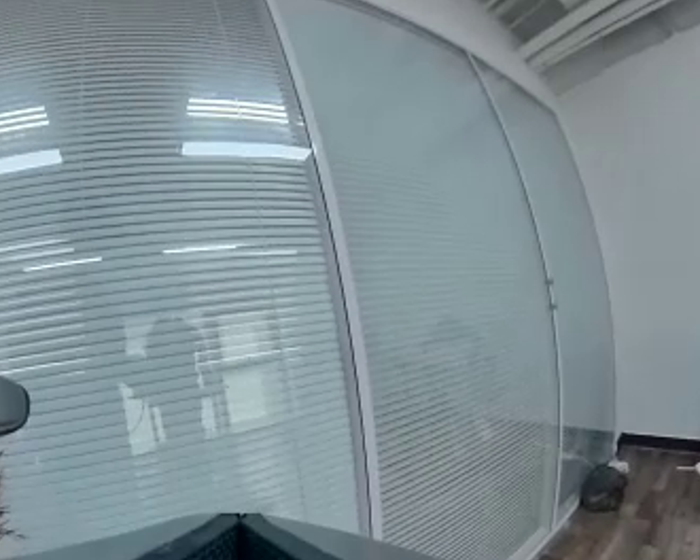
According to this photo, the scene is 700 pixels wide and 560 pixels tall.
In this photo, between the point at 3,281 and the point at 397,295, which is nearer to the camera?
the point at 3,281

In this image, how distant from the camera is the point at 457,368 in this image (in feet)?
3.040

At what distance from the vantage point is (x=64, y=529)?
0.976 feet

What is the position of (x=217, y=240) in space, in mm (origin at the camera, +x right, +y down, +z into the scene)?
(-266, -90, 629)

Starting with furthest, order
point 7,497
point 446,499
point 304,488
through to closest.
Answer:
point 446,499
point 304,488
point 7,497

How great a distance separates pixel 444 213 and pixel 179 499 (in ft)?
3.434

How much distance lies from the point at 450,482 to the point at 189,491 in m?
0.742

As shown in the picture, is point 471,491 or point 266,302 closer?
point 266,302

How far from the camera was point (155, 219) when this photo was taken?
0.566m

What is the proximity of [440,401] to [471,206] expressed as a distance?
2.167ft

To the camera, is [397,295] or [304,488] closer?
[304,488]

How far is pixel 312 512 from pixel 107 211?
2.586 feet

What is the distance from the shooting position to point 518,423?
108.4cm

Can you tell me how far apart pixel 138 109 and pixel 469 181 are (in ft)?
3.413

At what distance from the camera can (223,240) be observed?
63.7 centimetres

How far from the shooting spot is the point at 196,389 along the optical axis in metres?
0.526

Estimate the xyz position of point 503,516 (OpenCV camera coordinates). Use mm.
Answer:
(627, 805, 986)

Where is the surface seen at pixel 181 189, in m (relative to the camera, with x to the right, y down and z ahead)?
(-0.336, -0.204, 0.612)

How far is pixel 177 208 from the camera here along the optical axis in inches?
23.47

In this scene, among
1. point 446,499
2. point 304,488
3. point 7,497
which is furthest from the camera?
point 446,499

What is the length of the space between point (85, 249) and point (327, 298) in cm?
52.3

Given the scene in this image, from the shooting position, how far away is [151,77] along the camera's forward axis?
0.641 metres

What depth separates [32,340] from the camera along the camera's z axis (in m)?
0.374
